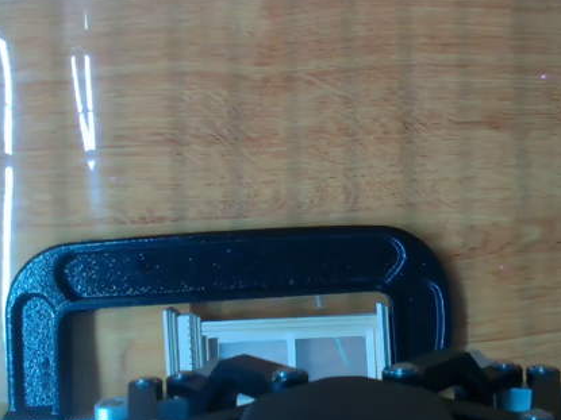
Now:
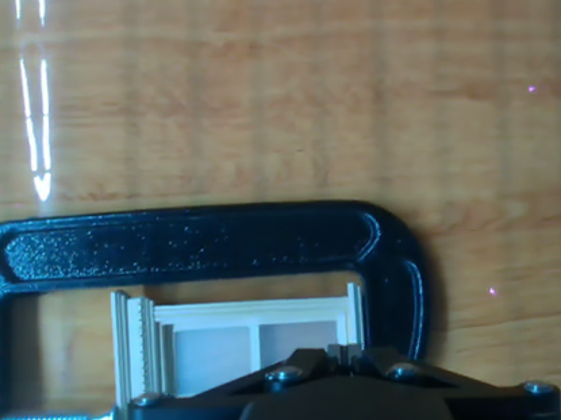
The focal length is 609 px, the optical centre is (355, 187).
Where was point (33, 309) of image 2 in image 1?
[90, 324]
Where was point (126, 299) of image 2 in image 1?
[176, 316]
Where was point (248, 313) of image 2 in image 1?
[285, 329]
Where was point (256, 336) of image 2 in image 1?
[292, 349]
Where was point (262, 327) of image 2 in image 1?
[298, 341]
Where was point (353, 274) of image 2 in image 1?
[381, 295]
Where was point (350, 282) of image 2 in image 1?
[379, 302]
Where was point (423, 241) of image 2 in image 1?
[446, 262]
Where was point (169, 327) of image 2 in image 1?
[214, 340]
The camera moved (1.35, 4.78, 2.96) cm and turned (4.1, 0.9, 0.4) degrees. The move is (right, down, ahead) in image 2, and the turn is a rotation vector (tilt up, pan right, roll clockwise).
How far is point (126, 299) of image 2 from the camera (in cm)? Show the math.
Match in image 1: (176, 316)
Lens distortion: small
Without the rotation = (176, 316) rotated by (-4.1, -0.9, -0.4) degrees = (163, 364)
Parallax in y = 364 - 299 = 65 px
Pixels from centre = 364 - 187 = 177 px
Depth = (focal length * move down - pixels from centre * move ahead) / parallax = (609 * 4.78 - 177 * 2.96) / 65 = (2911.02 - 523.92) / 65 = 2387.1 / 65 = 36.7 cm
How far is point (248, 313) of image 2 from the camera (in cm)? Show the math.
Match in image 1: (285, 329)
Lens distortion: small
Without the rotation = (285, 329) rotated by (-4.1, -0.9, -0.4) degrees = (275, 377)
Parallax in y = 377 - 313 = 64 px
Pixels from centre = 377 - 187 = 190 px
Depth = (focal length * move down - pixels from centre * move ahead) / parallax = (609 * 4.78 - 190 * 2.96) / 64 = (2911.02 - 562.4) / 64 = 2348.62 / 64 = 36.7 cm
